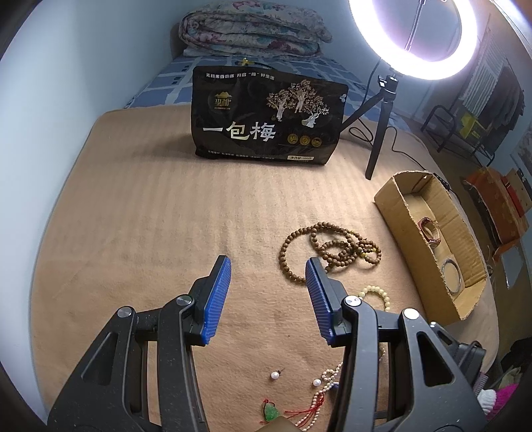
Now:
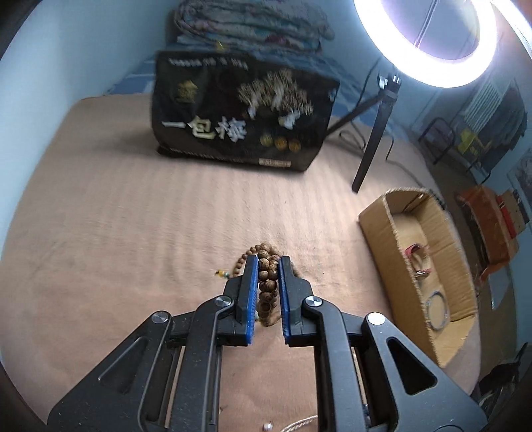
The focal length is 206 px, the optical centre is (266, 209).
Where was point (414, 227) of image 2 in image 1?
[422, 205]
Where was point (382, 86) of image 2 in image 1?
[383, 85]
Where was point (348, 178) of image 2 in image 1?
[361, 167]
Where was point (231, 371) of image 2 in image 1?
[286, 333]
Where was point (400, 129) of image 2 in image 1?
[402, 121]
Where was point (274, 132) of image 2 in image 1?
[299, 132]
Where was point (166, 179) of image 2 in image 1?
[209, 177]
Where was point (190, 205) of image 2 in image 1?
[235, 197]
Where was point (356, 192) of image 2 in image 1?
[369, 178]
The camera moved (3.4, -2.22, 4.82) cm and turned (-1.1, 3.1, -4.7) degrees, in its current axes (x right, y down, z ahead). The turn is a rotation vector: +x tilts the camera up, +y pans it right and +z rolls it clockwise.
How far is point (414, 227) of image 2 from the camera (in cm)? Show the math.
Match in image 1: (422, 205)
Lens distortion: too large to triangulate
Depth by eye: about 30.8 cm
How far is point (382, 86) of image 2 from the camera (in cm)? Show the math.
Match in image 1: (383, 85)
Lens distortion: too large to triangulate
Depth by eye: about 22.8 cm
